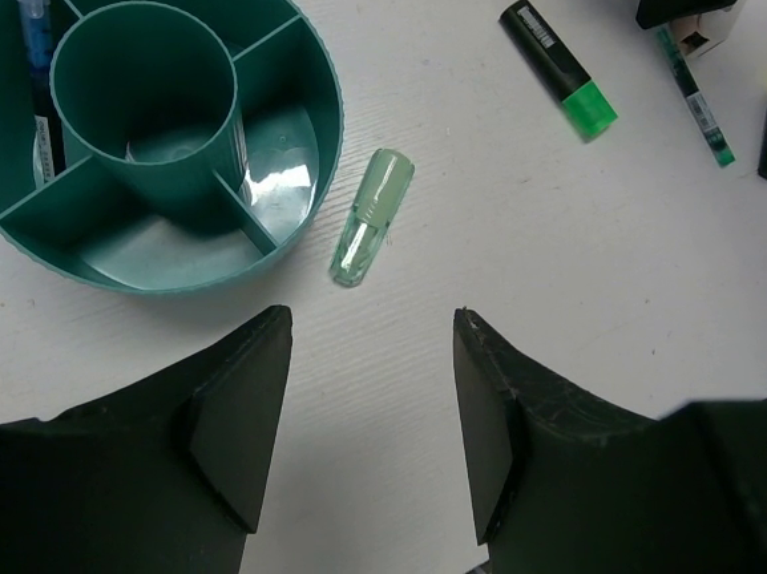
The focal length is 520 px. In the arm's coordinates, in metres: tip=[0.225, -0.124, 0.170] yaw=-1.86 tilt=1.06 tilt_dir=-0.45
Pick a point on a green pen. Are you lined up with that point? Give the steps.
Green pen: at (698, 102)
Where the gripper would land, going straight down: (307, 331)
Gap right in the picture ~ 0.284 m
Gap up in the picture ~ 0.170 m
Picture right, in the arm's axes = (cos(yaw), sin(yaw)) = (cos(-1.86), sin(-1.86)) = (-0.285, -0.958)
Picture up, in the arm's axes = (-sin(yaw), cos(yaw)) = (0.958, -0.285)
Move = gap right * picture right + gap up * picture up = 0.284 * (-0.285, -0.958) + 0.170 * (0.958, -0.285) = (0.082, -0.321) m
New position = tip + move = (0.225, -0.124) + (0.082, -0.321) = (0.307, -0.445) m
Length of the move = sqrt(0.082**2 + (-0.321)**2) = 0.331 m
Lined up (within 0.02 m)? 0.331 >= 0.02, so no
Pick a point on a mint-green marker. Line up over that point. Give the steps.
Mint-green marker: at (372, 217)
Where the gripper would land, going straight down: (307, 331)
Gap right in the picture ~ 0.036 m
Gap up in the picture ~ 0.068 m
Picture right, in the arm's axes = (cos(yaw), sin(yaw)) = (cos(-1.86), sin(-1.86)) = (-0.285, -0.958)
Picture up, in the arm's axes = (-sin(yaw), cos(yaw)) = (0.958, -0.285)
Move = gap right * picture right + gap up * picture up = 0.036 * (-0.285, -0.958) + 0.068 * (0.958, -0.285) = (0.055, -0.054) m
New position = tip + move = (0.225, -0.124) + (0.055, -0.054) = (0.280, -0.178) m
Length of the move = sqrt(0.055**2 + (-0.054)**2) = 0.077 m
Lined up already (within 0.02 m)? 0.077 >= 0.02, so no
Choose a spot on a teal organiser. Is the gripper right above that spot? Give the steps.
Teal organiser: at (287, 136)
Where the gripper would land, going straight down: (307, 331)
Gap right in the picture ~ -0.017 m
Gap up in the picture ~ 0.110 m
Picture right, in the arm's axes = (cos(yaw), sin(yaw)) = (cos(-1.86), sin(-1.86)) = (-0.285, -0.958)
Picture up, in the arm's axes = (-sin(yaw), cos(yaw)) = (0.958, -0.285)
Move = gap right * picture right + gap up * picture up = -0.017 * (-0.285, -0.958) + 0.110 * (0.958, -0.285) = (0.110, -0.015) m
New position = tip + move = (0.225, -0.124) + (0.110, -0.015) = (0.335, -0.139) m
Length of the move = sqrt(0.110**2 + (-0.015)**2) = 0.111 m
Lined up (within 0.02 m)? 0.111 >= 0.02, so no
